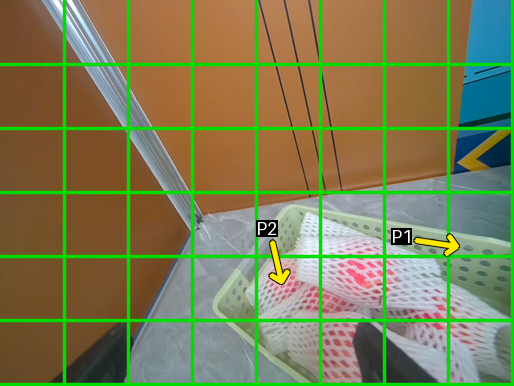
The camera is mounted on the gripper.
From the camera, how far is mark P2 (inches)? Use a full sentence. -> As far as I can tell, mark P2 is 12.6in from the camera.
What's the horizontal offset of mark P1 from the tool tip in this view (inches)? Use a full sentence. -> The side-to-side move that centers the gripper on mark P1 is 9.6in to the right.
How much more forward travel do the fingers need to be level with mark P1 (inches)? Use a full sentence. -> Measured along the approach axis, the fingertips are short of mark P1 by 5.9in.
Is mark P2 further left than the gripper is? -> no
